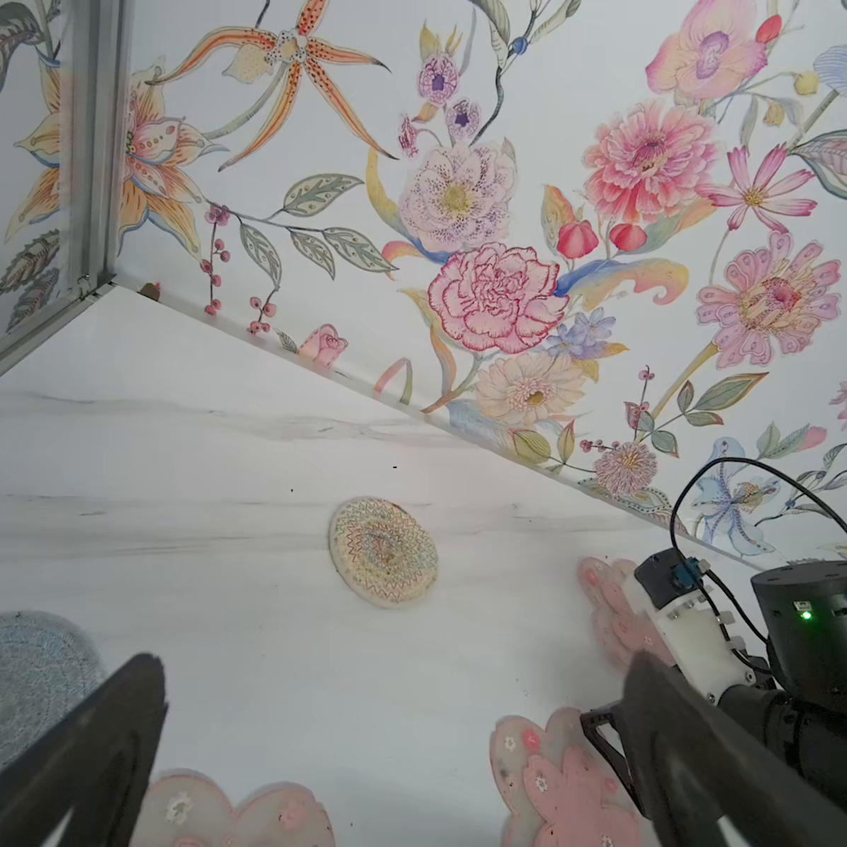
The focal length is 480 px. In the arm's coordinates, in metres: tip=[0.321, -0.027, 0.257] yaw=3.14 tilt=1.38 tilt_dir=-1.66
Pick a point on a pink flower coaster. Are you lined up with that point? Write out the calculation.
Pink flower coaster: pixel (187, 816)
Where the gripper would land if it went straight down: below the picture
Gap right in the picture ≈ -0.012 m
Gap up in the picture ≈ 0.034 m
Picture right, in the arm's axes = (cos(yaw), sin(yaw)) = (cos(3.14), sin(3.14)) = (-1.000, 0.002)
Picture up, in the arm's axes = (-sin(yaw), cos(yaw)) = (-0.002, -1.000)
Move = gap right × picture right + gap up × picture up = -0.012 × (-1.000, 0.002) + 0.034 × (-0.002, -1.000) = (0.012, -0.034) m
Target = tip + move = (0.321, -0.027) + (0.012, -0.034) = (0.333, -0.061) m
Length of the move = √(0.012² + (-0.034)²) = 0.036 m
Lined up (within 0.02 m)? 0.036 ≥ 0.02, so no
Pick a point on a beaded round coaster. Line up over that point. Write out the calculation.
Beaded round coaster: pixel (385, 557)
Where the gripper would land if it went straight down: below the picture
Gap right in the picture ≈ 0.102 m
Gap up in the picture ≈ 0.218 m
Picture right, in the arm's axes = (cos(yaw), sin(yaw)) = (cos(3.14), sin(3.14)) = (-1.000, 0.002)
Picture up, in the arm's axes = (-sin(yaw), cos(yaw)) = (-0.002, -1.000)
Move = gap right × picture right + gap up × picture up = 0.102 × (-1.000, 0.002) + 0.218 × (-0.002, -1.000) = (-0.102, -0.218) m
Target = tip + move = (0.321, -0.027) + (-0.102, -0.218) = (0.219, -0.245) m
Length of the move = √((-0.102)² + (-0.218)²) = 0.241 m
Lined up before moving (within 0.02 m)? 0.241 ≥ 0.02, so no
